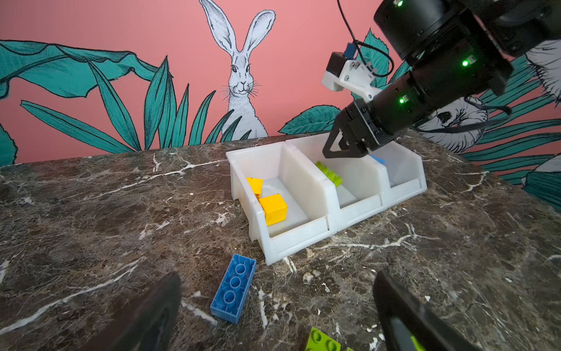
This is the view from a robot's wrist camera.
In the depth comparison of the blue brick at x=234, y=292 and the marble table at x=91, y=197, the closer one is the blue brick.
